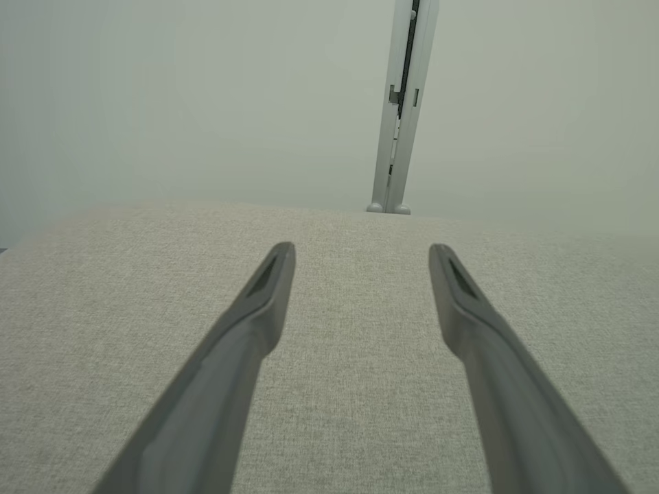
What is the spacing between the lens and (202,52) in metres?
0.638

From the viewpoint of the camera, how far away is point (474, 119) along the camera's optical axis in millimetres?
694

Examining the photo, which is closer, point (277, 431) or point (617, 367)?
point (277, 431)

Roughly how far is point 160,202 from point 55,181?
49.3cm

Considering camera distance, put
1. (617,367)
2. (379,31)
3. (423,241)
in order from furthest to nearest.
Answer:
(379,31), (423,241), (617,367)

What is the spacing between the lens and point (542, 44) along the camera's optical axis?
61.6 centimetres

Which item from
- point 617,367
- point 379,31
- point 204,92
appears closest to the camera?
point 617,367

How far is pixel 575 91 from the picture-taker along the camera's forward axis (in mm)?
658

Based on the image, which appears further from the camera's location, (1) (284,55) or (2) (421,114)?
(2) (421,114)

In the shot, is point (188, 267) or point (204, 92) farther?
point (204, 92)

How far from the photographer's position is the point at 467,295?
0.278 feet

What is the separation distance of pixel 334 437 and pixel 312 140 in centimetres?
63.1

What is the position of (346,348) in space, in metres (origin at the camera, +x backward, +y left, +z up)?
(-0.250, -0.013, -0.075)

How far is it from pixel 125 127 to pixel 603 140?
105.5cm

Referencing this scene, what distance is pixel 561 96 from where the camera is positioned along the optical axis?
26.16 inches

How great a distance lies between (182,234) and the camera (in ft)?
1.241

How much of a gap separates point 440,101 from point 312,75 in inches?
10.59

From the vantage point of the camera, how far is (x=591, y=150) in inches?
28.47

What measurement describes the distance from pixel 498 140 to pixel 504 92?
101mm

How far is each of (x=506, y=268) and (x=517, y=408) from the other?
0.327 m

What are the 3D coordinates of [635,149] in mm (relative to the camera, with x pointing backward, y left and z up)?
(-718, -719, 228)

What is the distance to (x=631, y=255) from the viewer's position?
1.313ft

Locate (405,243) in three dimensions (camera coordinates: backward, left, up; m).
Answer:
(-0.383, -0.088, 0.004)
